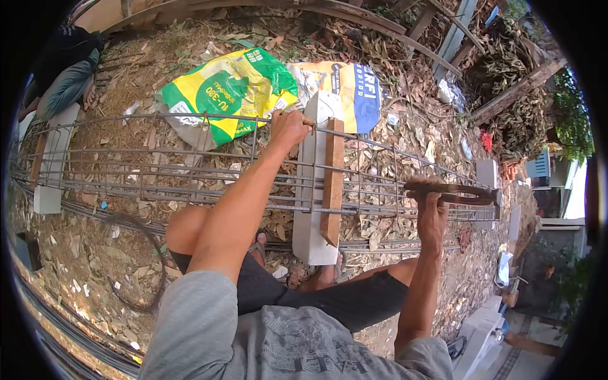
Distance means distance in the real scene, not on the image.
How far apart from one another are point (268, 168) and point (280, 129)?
11.6cm

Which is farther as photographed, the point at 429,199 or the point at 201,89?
the point at 201,89

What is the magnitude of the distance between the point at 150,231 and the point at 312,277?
67.6 centimetres

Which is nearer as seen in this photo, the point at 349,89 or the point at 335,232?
the point at 335,232

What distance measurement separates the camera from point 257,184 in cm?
34.5

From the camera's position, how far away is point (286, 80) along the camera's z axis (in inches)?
26.03

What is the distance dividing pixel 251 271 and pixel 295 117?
37.5 cm

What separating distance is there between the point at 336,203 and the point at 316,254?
16.5 cm

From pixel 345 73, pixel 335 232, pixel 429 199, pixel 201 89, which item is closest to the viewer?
pixel 429 199

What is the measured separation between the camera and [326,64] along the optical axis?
73.2cm

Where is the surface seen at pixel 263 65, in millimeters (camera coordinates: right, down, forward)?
(-160, -554, 643)

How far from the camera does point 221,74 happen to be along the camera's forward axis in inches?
22.86

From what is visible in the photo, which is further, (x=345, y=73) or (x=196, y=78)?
(x=345, y=73)

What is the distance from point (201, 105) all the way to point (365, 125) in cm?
70.4

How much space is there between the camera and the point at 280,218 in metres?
0.742

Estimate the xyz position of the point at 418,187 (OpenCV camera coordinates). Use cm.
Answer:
(23.2, -2.7, 33.9)

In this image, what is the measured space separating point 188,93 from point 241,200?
56.9 centimetres

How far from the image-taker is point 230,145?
684 mm

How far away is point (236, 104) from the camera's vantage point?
625 mm

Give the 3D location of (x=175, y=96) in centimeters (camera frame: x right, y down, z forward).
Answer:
(-47.1, -38.7, 52.9)

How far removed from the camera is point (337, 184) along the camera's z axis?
1.757ft

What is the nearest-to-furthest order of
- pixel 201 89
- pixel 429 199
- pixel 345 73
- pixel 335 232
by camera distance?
pixel 429 199
pixel 335 232
pixel 201 89
pixel 345 73

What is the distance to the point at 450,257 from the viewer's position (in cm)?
101.1
